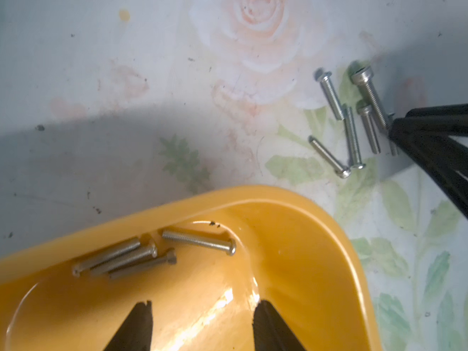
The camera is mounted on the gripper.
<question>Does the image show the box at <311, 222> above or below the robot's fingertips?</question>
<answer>The box at <311, 222> appears above the robot's fingertips in the image.</answer>
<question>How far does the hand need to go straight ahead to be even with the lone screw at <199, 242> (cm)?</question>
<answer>For the fingertips to be even with the lone screw at <199, 242>, the arm must advance 4.0cm.</answer>
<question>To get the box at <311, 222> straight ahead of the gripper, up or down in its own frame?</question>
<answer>In the gripper frame, the vertical direction toward the box at <311, 222> is up.</answer>
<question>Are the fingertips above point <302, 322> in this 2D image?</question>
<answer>Yes.</answer>
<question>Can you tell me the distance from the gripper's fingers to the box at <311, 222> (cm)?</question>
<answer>From the fingertips, the distance to the box at <311, 222> comes to 5.3cm.</answer>
